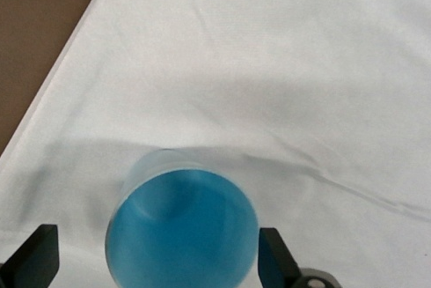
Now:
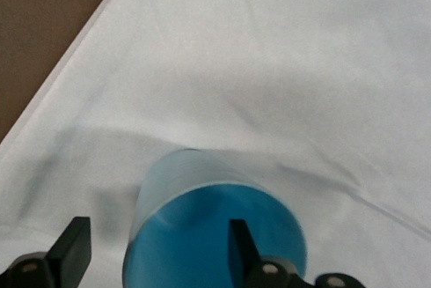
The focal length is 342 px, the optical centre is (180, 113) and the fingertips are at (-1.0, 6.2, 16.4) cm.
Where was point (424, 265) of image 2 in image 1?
[389, 233]
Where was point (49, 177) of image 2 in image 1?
[43, 186]
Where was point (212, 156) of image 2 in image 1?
[184, 153]
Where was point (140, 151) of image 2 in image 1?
[120, 155]
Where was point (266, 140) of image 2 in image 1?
[231, 135]
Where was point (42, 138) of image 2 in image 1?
[33, 152]
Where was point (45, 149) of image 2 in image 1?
[36, 161]
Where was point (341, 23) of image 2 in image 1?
[284, 26]
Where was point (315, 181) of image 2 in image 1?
[279, 167]
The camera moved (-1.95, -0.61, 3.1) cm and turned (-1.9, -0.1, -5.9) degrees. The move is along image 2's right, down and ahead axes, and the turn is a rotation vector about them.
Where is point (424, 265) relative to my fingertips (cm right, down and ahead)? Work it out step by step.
Match in image 1: (389, 233)
Lens distortion: small
Corrected for the turn = (389, 233) rotated by (1.9, 0.1, 5.9) degrees = (375, 241)
Disparity in x = 375 - 424 = -49 px
Pixels from centre = 375 - 180 = 195 px
Depth = (focal length · move right - pixels from centre · move ahead) / disparity = (342 · (-1.95) - 195 · 3.1) / (-49) = (-666.9 - 604.5) / (-49) = -1271.4 / (-49) = 25.9 cm
Right of the camera ≈ 18.7 cm
Down from the camera ≈ 11.6 cm
Offset = (right, down, depth) - fingertips = (18.7, 11.6, 25.9) - (-1.0, 6.2, 16.4) = (19.7, 5.4, 9.5) cm
Would the fingertips close on that exact spot? no
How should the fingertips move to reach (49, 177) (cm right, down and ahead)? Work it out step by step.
Match in image 1: (43, 186)
Lens distortion: small
Corrected for the turn = (43, 186) rotated by (1.9, 0.1, 5.9) degrees = (38, 160)
Disparity in y = 160 - 177 = -17 px
Pixels from centre = 160 - 113 = 47 px
Depth = (focal length · move down - pixels from centre · move ahead) / disparity = (342 · (-0.61) - 47 · 3.1) / (-17) = (-208.62 - 145.7) / (-17) = -354.32 / (-17) = 20.8 cm
Right of the camera = (x - centre x) · depth / focal length = (49 - 180) · 20.8 / 342 = -8.0 cm
Down from the camera = (y - centre y) · depth / focal length = (177 - 113) · 20.8 / 342 = 3.9 cm
Offset = (right, down, depth) - fingertips = (-8.0, 3.9, 20.8) - (-1.0, 6.2, 16.4) = (-7.0, -2.3, 4.4) cm
Would the fingertips close on that exact spot? no
